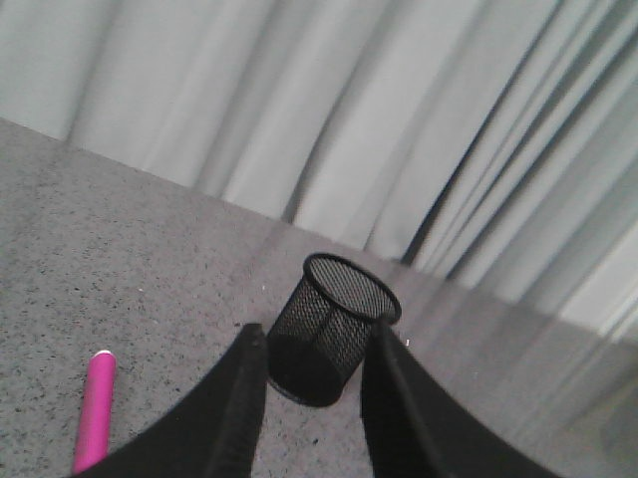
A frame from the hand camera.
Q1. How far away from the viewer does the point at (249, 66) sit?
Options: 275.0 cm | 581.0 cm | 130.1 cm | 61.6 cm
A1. 61.6 cm

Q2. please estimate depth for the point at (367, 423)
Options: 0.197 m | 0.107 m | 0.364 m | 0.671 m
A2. 0.107 m

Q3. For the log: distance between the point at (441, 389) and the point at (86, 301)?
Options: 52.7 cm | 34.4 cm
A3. 34.4 cm

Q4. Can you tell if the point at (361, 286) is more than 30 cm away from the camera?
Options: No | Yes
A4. Yes

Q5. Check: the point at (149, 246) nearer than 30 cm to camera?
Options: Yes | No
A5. No

